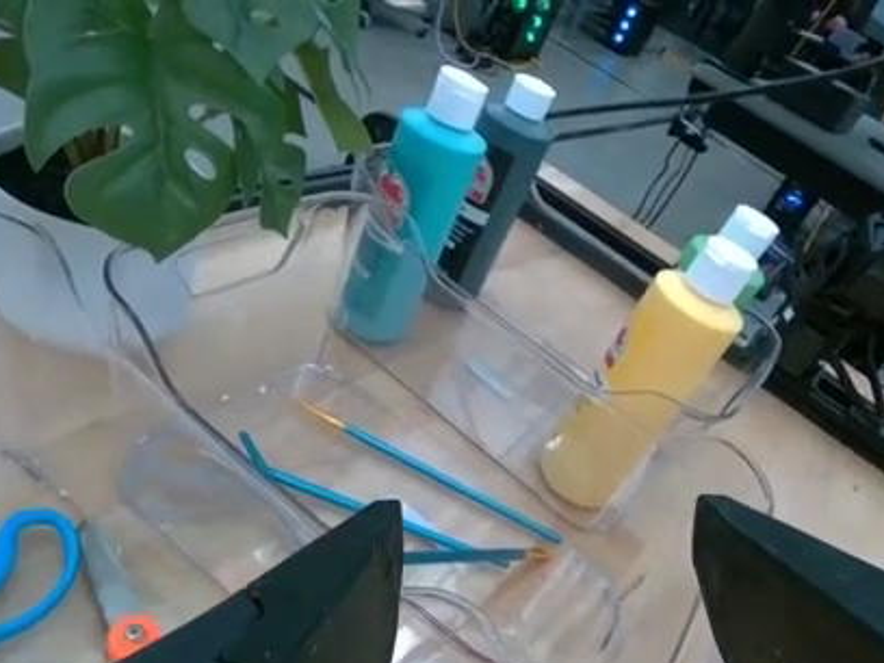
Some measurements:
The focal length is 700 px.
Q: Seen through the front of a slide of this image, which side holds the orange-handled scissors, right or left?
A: Left
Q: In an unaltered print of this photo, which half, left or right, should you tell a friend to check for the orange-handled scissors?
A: Left
